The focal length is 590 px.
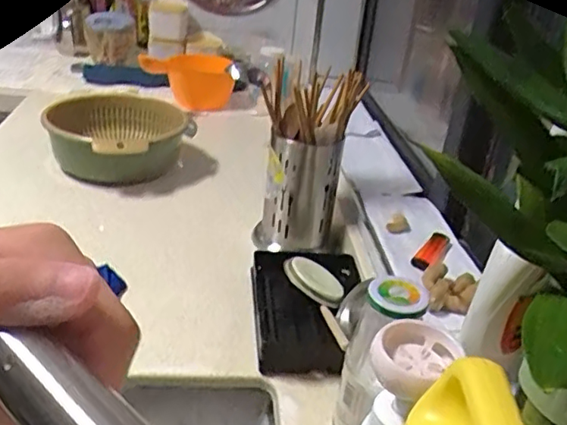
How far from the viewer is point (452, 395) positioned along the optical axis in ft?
1.045

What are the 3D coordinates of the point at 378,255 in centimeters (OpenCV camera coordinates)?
(11.4, 5.1, 70.1)

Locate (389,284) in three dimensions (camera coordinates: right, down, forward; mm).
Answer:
(86, 59, 480)

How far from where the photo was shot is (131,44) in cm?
153.0

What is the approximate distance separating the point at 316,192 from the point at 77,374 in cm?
63.2

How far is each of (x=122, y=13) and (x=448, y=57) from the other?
0.916 m

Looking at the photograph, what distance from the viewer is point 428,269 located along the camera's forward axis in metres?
0.649

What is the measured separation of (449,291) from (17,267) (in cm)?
51.5

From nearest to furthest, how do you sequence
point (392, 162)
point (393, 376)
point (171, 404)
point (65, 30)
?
point (393, 376) < point (171, 404) < point (392, 162) < point (65, 30)

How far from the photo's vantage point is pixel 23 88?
4.545 ft

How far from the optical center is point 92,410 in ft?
0.495

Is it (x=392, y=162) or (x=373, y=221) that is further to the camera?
(x=392, y=162)

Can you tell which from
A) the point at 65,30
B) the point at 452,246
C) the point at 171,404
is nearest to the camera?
the point at 171,404

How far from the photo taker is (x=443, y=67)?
42.63 inches

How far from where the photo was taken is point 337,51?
3.980 feet

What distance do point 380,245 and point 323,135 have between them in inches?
6.36

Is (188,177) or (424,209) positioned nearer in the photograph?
(424,209)

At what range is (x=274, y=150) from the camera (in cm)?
76.6

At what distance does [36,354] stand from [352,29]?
112.2 centimetres

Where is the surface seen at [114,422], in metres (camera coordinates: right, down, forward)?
(-0.043, 0.053, 0.148)

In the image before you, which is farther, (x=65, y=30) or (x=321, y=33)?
(x=65, y=30)

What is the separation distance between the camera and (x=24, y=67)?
1426 mm

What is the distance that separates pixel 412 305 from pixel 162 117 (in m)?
0.661
